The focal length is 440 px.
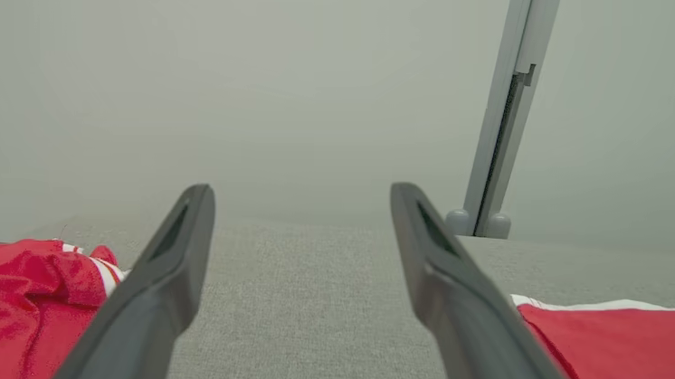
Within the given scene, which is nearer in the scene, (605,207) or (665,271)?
(665,271)

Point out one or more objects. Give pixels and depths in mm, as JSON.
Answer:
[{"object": "folded garment", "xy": [650, 371], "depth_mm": 246}]

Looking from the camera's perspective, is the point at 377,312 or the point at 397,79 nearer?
the point at 377,312

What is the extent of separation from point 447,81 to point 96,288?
595 millimetres

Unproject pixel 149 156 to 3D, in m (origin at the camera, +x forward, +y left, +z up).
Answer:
(0.779, 0.337, 0.058)

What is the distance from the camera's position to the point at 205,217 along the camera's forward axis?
94mm

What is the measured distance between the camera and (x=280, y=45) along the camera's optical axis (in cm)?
69.0

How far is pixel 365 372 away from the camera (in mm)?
294

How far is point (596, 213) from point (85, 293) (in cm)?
81.9

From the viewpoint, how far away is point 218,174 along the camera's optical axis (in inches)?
31.03

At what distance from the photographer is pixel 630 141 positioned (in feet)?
2.451

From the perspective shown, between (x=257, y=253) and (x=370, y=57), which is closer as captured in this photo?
(x=257, y=253)

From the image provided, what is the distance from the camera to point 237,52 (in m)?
0.695

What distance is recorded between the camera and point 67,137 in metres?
0.763

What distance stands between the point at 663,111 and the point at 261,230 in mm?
679

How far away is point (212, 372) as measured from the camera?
284 millimetres

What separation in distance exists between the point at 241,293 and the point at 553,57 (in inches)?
23.70

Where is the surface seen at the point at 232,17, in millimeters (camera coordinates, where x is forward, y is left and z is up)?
(671, 163, 268)
